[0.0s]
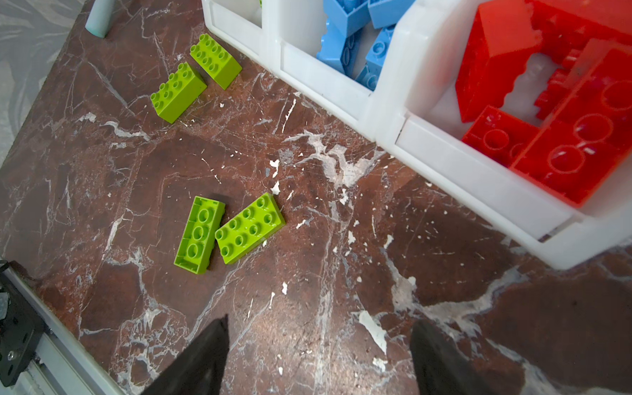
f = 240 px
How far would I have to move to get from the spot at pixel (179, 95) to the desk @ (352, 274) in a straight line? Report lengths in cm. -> 27.0
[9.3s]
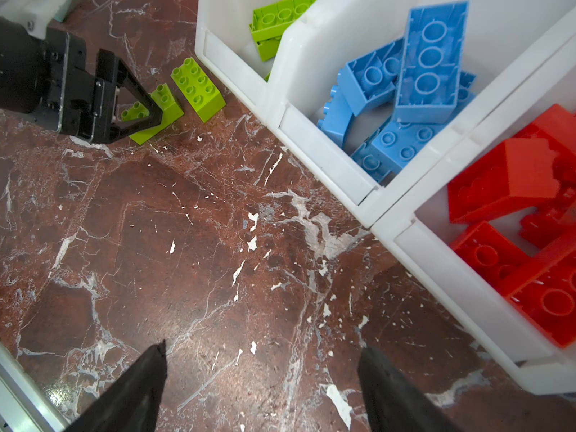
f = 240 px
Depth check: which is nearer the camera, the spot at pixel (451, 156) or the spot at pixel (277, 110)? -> spot at pixel (451, 156)
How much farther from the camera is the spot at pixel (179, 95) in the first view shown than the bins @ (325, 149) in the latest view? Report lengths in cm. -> 9.1
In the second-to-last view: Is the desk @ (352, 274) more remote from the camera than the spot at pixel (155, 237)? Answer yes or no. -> No.
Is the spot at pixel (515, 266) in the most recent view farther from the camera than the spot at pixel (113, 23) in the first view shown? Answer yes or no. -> No.
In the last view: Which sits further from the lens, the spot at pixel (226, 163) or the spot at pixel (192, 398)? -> spot at pixel (226, 163)
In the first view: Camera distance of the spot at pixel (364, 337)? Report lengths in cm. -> 17.0
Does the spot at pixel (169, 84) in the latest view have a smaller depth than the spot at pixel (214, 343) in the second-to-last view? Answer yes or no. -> No.
